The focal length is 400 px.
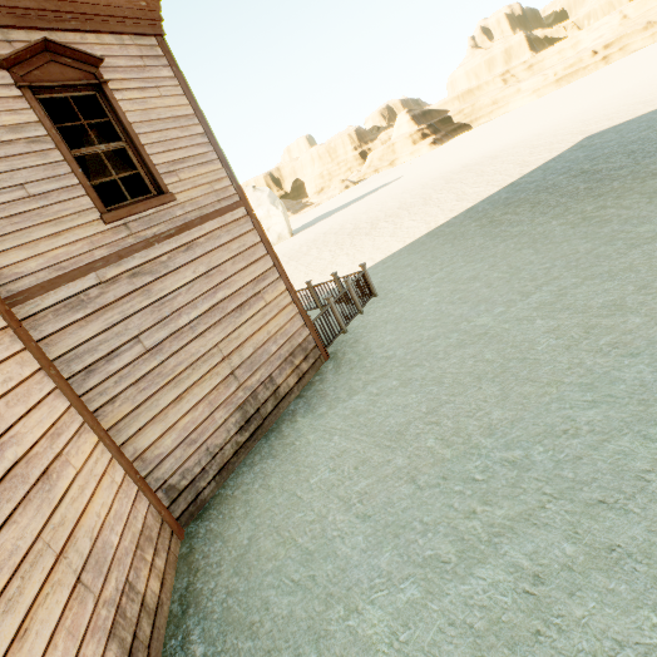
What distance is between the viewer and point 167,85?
680 centimetres

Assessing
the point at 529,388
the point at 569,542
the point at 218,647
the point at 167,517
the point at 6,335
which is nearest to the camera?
the point at 569,542

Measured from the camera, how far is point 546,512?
3.51 meters

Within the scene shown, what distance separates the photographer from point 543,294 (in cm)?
706

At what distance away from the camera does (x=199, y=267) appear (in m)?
6.67

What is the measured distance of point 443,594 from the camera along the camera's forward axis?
330 cm

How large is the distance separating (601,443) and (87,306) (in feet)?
20.0

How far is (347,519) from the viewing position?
177 inches

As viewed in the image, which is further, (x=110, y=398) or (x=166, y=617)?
(x=110, y=398)

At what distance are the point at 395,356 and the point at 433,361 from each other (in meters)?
0.94

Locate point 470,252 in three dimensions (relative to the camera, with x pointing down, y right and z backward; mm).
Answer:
(-2100, 3943, -11016)

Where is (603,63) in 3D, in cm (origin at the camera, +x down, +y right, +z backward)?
(-4904, 5092, -7306)

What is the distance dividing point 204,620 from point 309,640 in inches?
52.8

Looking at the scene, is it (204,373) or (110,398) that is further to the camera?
(204,373)

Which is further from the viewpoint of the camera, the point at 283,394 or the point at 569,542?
the point at 283,394

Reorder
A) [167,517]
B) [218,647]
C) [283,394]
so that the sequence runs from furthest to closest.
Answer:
[283,394] > [167,517] > [218,647]

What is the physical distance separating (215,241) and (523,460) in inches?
225

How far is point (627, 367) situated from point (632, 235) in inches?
172

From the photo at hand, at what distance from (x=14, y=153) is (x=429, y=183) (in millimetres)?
29606

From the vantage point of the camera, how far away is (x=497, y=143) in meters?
35.0

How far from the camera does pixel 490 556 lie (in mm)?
3398

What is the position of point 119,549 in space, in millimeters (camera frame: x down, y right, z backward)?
(2326, -2192, -4269)

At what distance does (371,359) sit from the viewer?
7862 mm
